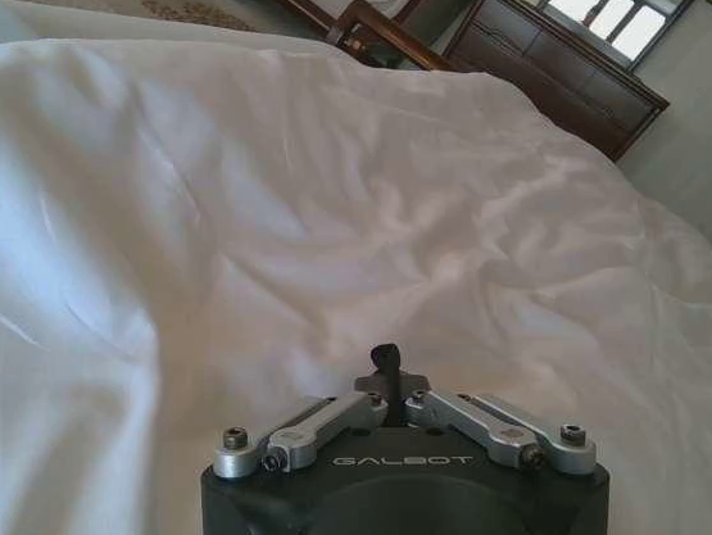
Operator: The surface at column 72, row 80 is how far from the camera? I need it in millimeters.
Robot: around 235 millimetres
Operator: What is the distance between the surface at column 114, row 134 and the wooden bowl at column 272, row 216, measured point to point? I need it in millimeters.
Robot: not visible
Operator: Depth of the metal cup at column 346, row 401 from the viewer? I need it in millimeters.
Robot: no metal cup visible
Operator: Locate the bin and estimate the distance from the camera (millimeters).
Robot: not in the image
